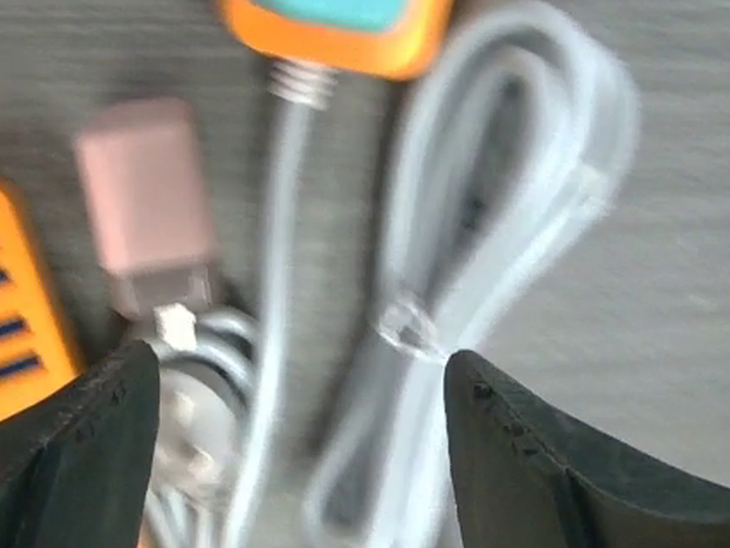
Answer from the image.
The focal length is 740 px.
Camera-to-spot at (340,406) range? In meters, please. A rough figure will do.
0.25
What is the depth value of the spot at (359,143)? In meters, please. A rough figure will do.
0.21
How much distance separates the camera from the spot at (440,409)? In meters, please. A rough figure will do.
0.21
Along the viewing direction, how far away is the spot at (555,203)? In meters, please. A rough figure will do.
0.18
Give the depth of the spot at (78,36) relative to the camera. In meters, please. A rough figure will do.
0.18
Less than 0.2 m from the camera: is that where the spot at (112,382) is?
Yes.
